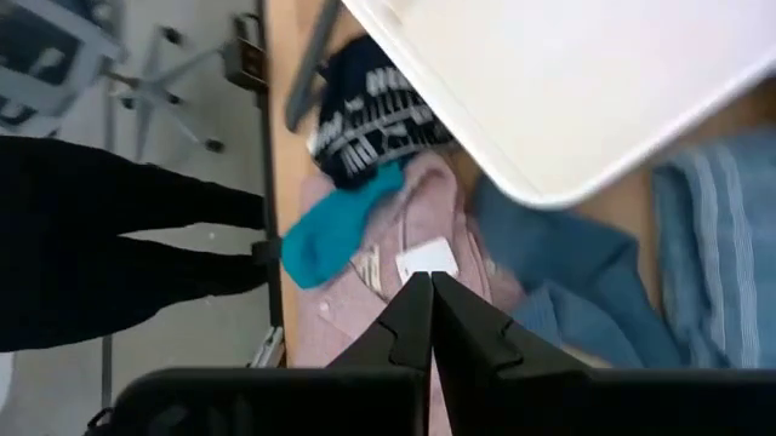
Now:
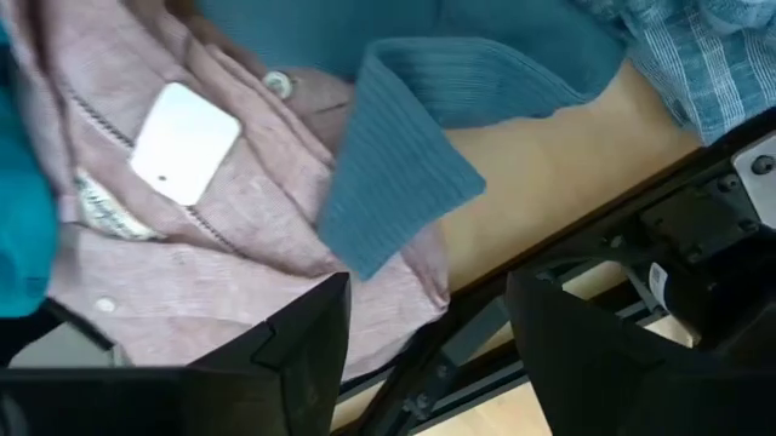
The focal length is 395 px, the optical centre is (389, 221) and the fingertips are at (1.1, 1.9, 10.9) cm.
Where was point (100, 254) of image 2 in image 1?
[349, 284]
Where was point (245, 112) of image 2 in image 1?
[465, 268]
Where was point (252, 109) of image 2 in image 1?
[469, 269]
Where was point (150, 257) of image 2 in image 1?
[369, 301]
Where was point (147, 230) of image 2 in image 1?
[378, 287]
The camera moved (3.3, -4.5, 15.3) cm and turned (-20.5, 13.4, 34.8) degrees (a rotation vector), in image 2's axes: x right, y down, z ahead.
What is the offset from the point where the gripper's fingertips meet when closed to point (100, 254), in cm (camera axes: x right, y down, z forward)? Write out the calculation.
Match in image 1: (349, 284)
Lens distortion: small
With the camera's turn undone = (349, 284) rotated by (20.5, -13.4, -34.8) degrees = (260, 190)
Shift in x = 260 - 100 = 160 px
Pixels from centre = 260 - 389 = -129 px
Depth = (focal length * move right - pixels from centre * move ahead) / shift = (395 * 3.3 - (-129) * 15.3) / 160 = (1303.5 - (-1973.7)) / 160 = 3277.2 / 160 = 20.5 cm
Right of the camera: about -15.3 cm
Down from the camera: about 1.8 cm
From the fingertips = (right, down, depth) - fingertips = (-15.3, 1.8, 20.5) - (1.1, 1.9, 10.9) = (-16.4, -0.1, 9.6) cm
Between the fingers? no
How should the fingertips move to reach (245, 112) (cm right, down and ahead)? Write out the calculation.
Match in image 1: (465, 268)
Lens distortion: small
With the camera's turn undone = (465, 268) rotated by (20.5, -13.4, -34.8) degrees = (348, 108)
Shift in x = 348 - 245 = 103 px
Pixels from centre = 348 - 389 = -41 px
Depth = (focal length * move right - pixels from centre * move ahead) / shift = (395 * 3.3 - (-41) * 15.3) / 103 = (1303.5 - (-627.3)) / 103 = 1930.8 / 103 = 18.7 cm
Right of the camera = (x - centre x) * depth / focal length = (245 - 389) * 18.7 / 395 = -6.8 cm
Down from the camera = (y - centre y) * depth / focal length = (112 - 221) * 18.7 / 395 = -5.2 cm
From the fingertips = (right, down, depth) - fingertips = (-6.8, -5.2, 18.7) - (1.1, 1.9, 10.9) = (-7.9, -7.1, 7.8) cm
Between the fingers? no
